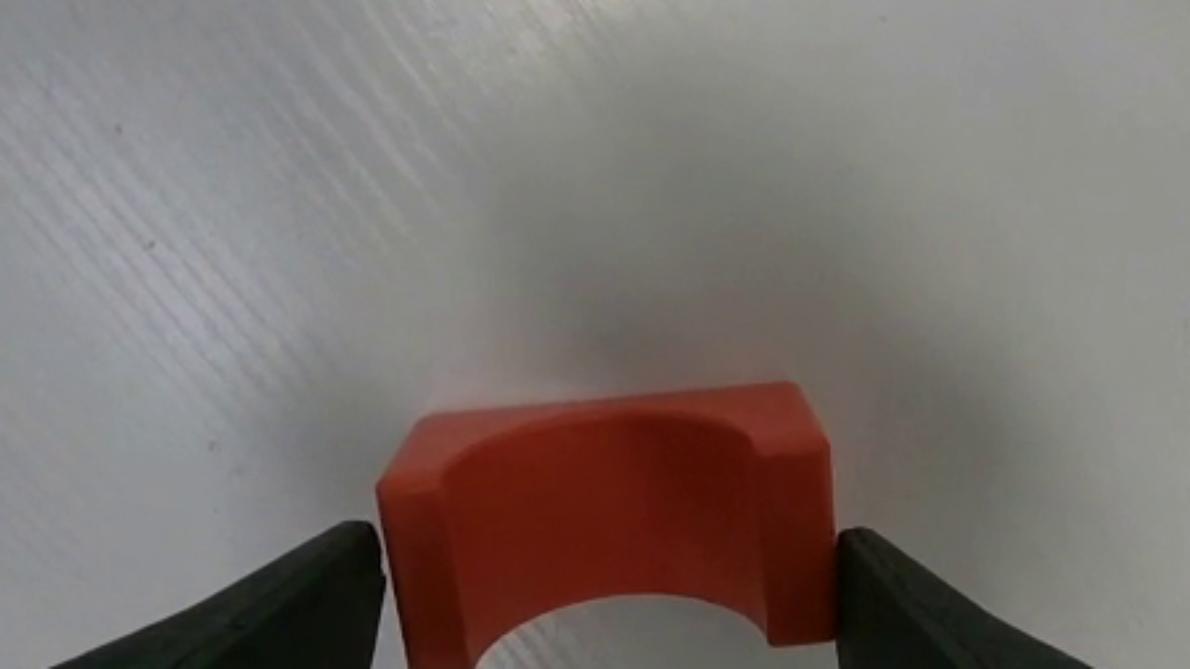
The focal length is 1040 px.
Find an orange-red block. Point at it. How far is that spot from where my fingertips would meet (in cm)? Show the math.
Where the fingertips would meet: pixel (601, 549), depth: about 14.9 cm
Orange-red block: pixel (522, 514), depth: about 14.6 cm
Ahead = object depth - fingertip depth = 14.6 - 14.9 = -0.3 cm
Right of the fingertips: about -1.1 cm
Down from the fingertips: about -0.5 cm
Straight-line distance = sqrt(ahead^2 + right^2 + down^2) = sqrt((-0.3)^2 + (-1.1)^2 + (-0.5)^2) = 1.2 cm
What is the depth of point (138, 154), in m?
0.147
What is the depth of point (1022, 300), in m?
0.155
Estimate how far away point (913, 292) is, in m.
0.154
